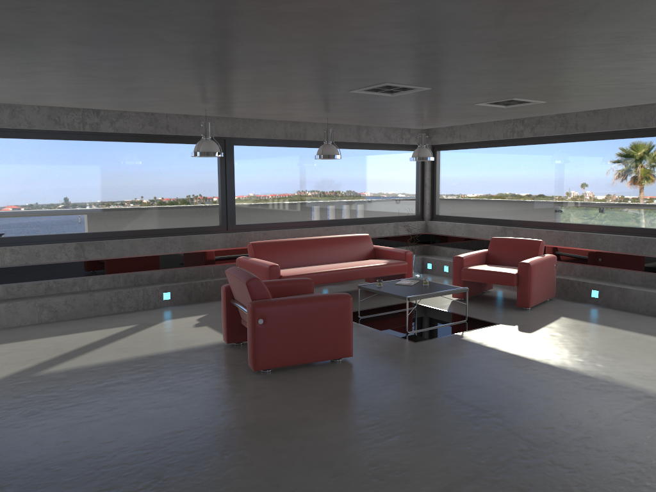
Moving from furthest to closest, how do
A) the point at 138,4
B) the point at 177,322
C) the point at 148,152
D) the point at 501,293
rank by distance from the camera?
the point at 501,293 > the point at 148,152 > the point at 177,322 > the point at 138,4

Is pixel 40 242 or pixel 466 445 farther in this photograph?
pixel 40 242

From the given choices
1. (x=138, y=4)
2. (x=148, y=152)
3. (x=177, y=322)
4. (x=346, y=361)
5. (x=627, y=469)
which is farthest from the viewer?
(x=148, y=152)

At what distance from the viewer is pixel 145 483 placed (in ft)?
11.0

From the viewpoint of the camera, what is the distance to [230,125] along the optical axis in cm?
879

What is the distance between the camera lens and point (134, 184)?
820 centimetres

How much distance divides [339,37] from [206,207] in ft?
18.9

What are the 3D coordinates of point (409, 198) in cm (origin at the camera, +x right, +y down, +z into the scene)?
(161, -93, 1121)

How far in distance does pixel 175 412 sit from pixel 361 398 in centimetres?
148

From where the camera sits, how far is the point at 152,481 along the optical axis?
3386mm

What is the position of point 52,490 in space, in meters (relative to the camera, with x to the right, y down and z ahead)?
(-1.60, 1.42, 3.30)

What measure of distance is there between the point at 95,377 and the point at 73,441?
1354 millimetres

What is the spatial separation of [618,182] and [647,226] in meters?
0.77

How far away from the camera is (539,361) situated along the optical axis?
556 cm

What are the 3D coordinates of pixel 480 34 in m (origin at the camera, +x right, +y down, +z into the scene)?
(0.92, -1.27, 3.43)

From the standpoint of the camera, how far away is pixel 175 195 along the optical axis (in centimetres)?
856

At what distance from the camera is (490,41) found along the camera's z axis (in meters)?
3.60

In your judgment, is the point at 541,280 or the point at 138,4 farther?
the point at 541,280

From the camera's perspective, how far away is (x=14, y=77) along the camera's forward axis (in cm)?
468

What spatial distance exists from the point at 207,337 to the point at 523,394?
3.51 m

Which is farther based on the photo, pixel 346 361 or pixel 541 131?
pixel 541 131

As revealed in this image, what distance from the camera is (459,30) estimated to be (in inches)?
131

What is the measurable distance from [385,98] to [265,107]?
4.99 ft
